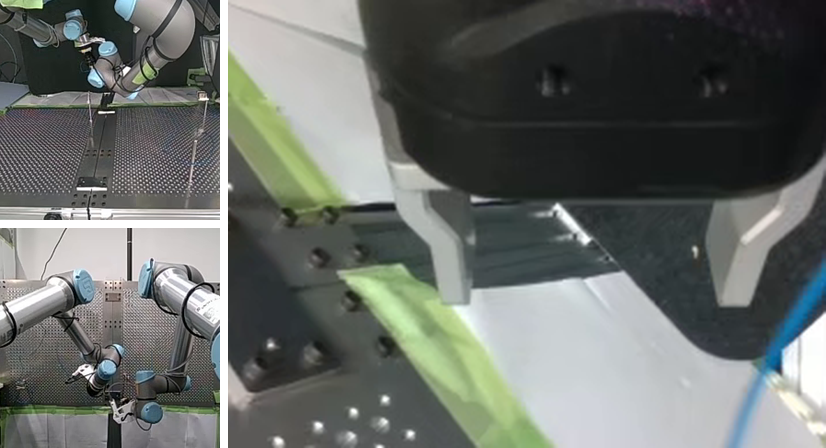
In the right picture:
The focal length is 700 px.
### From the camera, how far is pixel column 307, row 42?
Approximately 56.6 centimeters.

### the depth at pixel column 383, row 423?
31.1 centimeters.

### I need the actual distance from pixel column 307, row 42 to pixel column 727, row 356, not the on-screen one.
I'd say 44.5 centimeters.

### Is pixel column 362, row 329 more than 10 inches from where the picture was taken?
Yes

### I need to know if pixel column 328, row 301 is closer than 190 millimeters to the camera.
No

